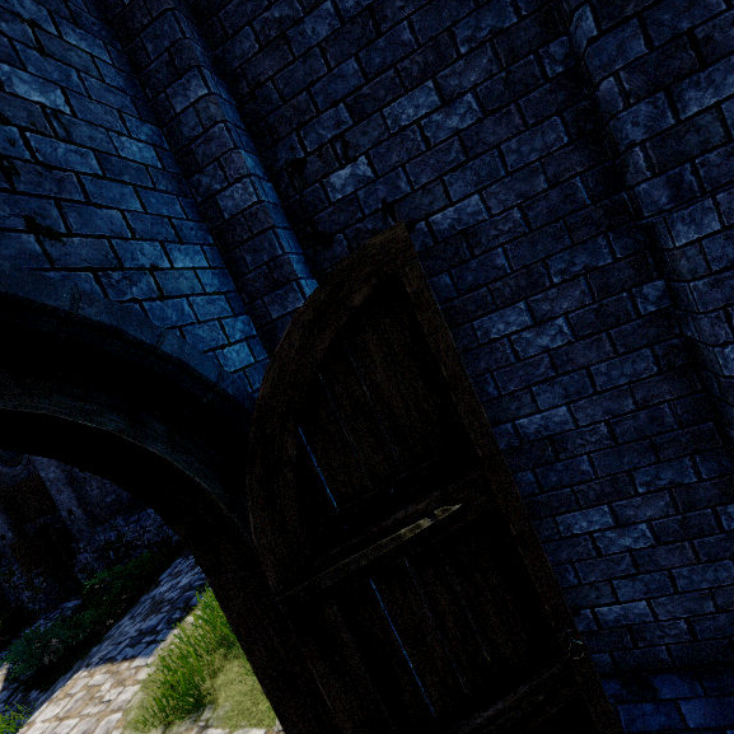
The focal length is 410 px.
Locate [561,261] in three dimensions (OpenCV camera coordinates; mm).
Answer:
(1216, -665, 2485)

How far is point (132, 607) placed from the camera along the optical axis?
957 cm

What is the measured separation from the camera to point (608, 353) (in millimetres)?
2532

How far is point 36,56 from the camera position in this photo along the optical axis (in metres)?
2.03

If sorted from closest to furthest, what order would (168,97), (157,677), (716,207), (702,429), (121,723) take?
(716,207) < (702,429) < (168,97) < (121,723) < (157,677)

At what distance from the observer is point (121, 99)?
2.49 meters

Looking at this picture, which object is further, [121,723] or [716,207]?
[121,723]

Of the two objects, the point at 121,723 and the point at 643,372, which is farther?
the point at 121,723

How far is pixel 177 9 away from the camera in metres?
2.57

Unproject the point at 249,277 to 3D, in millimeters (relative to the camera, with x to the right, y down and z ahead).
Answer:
(-804, -620, 2804)

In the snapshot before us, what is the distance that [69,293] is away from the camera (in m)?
1.47

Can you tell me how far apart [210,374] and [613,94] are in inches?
96.9

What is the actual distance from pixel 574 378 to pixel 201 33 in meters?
3.45

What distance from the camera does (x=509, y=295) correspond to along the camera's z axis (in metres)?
2.62

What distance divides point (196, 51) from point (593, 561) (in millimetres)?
4364

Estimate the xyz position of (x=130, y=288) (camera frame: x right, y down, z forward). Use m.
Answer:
(-1.18, -0.40, 2.05)

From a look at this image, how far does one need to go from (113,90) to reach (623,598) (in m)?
4.72

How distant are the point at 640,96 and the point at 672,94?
5.5 inches

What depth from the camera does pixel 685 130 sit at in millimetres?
1933

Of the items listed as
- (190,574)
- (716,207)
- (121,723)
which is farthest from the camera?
(190,574)

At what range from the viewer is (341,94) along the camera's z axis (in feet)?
8.61

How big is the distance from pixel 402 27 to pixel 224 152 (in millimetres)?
1359
